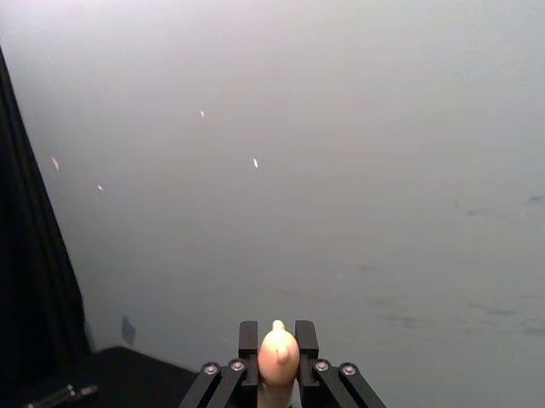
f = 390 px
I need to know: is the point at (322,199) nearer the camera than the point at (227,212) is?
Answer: Yes.
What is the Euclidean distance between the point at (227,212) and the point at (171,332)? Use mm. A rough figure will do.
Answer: 321mm or so.
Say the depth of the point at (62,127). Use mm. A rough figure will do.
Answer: 822mm.
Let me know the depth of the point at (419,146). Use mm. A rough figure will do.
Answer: I'd say 374mm.
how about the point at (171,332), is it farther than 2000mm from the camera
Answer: No.
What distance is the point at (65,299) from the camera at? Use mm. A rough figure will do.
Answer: That's 950mm.
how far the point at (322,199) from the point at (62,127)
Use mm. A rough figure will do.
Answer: 649mm
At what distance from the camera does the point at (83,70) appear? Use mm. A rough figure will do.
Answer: Estimated at 719mm.
